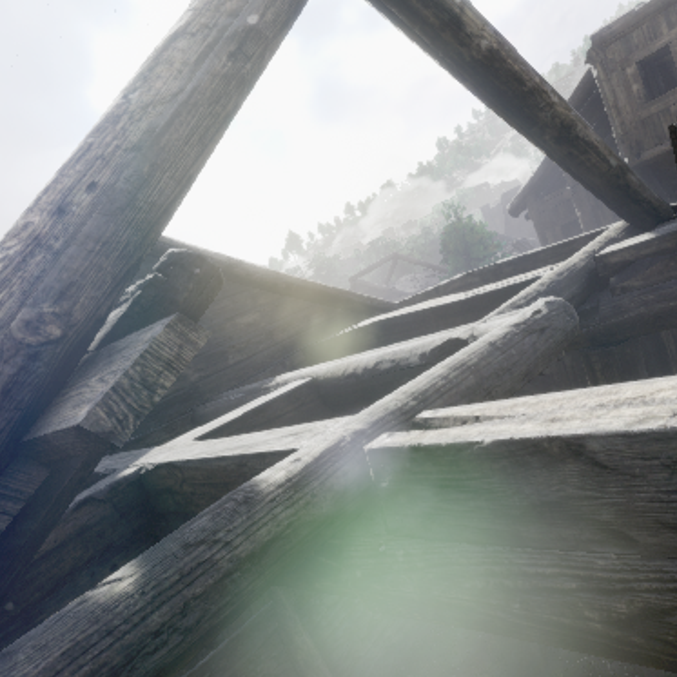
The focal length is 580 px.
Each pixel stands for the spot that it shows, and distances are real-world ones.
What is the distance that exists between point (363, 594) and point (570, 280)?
384 centimetres

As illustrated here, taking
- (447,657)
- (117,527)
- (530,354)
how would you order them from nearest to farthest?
(530,354), (117,527), (447,657)

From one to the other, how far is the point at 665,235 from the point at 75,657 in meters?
5.27

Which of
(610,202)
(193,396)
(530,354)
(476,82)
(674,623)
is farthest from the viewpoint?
(193,396)

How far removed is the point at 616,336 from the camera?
555 centimetres

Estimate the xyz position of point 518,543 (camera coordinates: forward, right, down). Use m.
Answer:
(2.00, 0.64, 0.74)

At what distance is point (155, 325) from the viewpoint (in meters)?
1.80

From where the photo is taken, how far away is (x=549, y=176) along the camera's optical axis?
21.5 meters

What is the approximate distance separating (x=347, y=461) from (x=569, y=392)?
969 millimetres

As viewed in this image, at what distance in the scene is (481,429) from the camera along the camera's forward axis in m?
2.09

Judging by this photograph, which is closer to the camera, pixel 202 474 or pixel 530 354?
pixel 202 474

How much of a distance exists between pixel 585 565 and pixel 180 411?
243 inches

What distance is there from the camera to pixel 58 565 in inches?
144

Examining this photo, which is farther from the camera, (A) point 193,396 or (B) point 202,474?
(A) point 193,396

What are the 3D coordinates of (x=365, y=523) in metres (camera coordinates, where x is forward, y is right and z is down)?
(2.56, 0.12, 0.84)

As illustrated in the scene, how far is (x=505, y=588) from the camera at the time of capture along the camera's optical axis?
2.02 m

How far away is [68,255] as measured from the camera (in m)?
1.99

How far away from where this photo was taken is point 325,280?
6998 cm

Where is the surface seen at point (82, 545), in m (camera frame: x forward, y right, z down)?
(3.78, -1.71, 1.39)

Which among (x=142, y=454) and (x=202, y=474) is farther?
(x=142, y=454)

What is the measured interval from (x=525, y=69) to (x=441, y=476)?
409 centimetres

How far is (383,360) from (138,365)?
3.32 m

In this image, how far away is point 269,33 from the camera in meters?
2.95
